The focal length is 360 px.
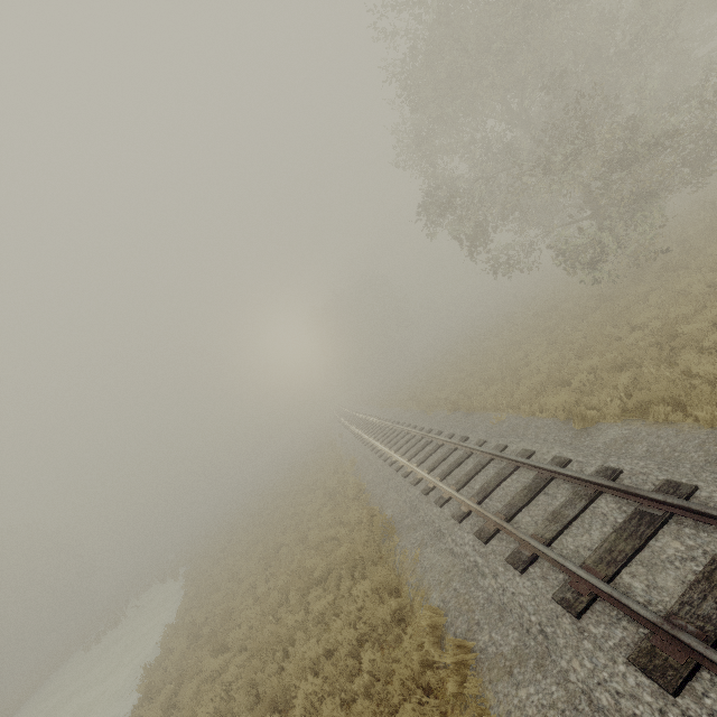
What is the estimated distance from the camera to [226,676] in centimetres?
995

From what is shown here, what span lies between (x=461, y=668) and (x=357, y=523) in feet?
28.6

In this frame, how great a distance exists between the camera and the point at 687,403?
22.6 feet

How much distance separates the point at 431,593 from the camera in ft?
23.3

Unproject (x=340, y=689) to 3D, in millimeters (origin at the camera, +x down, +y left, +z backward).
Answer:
(6295, 351, -6816)

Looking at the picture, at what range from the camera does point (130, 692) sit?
15.5 meters

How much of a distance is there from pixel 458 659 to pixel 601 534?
9.12 ft

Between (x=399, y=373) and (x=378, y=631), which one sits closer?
(x=378, y=631)

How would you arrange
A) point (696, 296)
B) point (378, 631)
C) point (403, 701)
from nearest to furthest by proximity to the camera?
point (403, 701), point (378, 631), point (696, 296)

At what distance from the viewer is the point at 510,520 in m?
7.04

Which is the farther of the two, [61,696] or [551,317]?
[61,696]

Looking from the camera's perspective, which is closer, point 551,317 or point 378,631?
point 378,631

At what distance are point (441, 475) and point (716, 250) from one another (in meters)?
12.1

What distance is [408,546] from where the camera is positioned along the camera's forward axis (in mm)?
9172

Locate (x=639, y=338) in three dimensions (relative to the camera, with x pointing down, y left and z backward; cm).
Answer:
(-60, -853, -1089)

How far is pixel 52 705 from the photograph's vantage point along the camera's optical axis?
944 inches

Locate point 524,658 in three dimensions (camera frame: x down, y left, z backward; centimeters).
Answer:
(395, -219, -473)

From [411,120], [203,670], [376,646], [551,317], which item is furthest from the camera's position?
[411,120]

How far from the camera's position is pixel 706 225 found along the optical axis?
1579 centimetres

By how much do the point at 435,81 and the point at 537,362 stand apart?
1554 centimetres

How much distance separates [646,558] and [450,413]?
12342 mm
